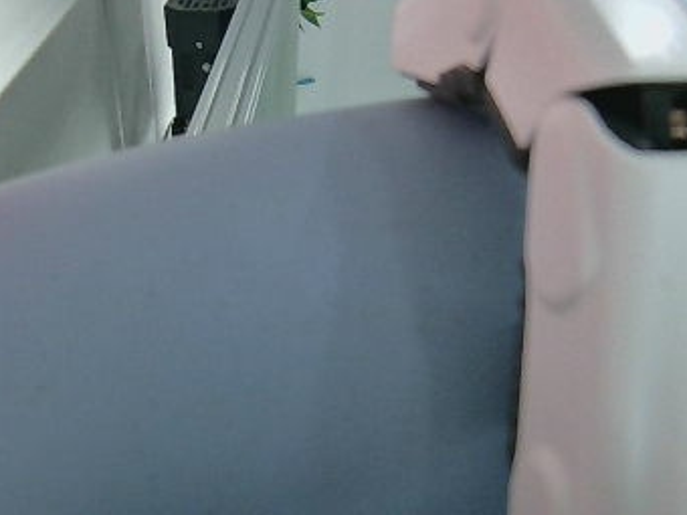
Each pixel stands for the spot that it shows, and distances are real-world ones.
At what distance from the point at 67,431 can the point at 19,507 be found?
0.043 ft

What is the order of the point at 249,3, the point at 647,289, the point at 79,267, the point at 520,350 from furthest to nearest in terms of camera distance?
the point at 249,3
the point at 79,267
the point at 520,350
the point at 647,289

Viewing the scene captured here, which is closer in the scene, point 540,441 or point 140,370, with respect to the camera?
point 540,441

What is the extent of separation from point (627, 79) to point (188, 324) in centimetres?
6.3

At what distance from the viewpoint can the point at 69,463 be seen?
0.12 m

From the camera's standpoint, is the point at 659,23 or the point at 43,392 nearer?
the point at 659,23

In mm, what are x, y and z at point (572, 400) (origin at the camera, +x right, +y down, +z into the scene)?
(21, 13, 87)

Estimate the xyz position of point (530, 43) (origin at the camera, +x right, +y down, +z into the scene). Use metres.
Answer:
(0.018, -0.021, 0.096)

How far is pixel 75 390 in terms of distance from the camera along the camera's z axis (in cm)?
12.2

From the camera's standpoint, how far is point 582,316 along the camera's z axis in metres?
0.09

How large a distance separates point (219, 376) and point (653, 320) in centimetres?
5.9

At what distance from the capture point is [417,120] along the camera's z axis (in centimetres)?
13.8

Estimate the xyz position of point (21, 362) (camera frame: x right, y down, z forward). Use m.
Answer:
(-0.043, 0.014, 0.122)

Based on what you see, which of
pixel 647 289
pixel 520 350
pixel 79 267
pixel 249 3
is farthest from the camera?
pixel 249 3

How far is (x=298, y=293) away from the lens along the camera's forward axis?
0.12 meters

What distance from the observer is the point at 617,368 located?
0.08 m

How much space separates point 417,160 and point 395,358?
2.9cm

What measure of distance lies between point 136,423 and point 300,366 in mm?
23

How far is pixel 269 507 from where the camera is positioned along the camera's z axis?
0.406 feet

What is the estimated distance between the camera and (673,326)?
83 millimetres

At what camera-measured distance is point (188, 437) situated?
0.12m

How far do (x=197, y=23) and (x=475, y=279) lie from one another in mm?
1097

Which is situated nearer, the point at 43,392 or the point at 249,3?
the point at 43,392
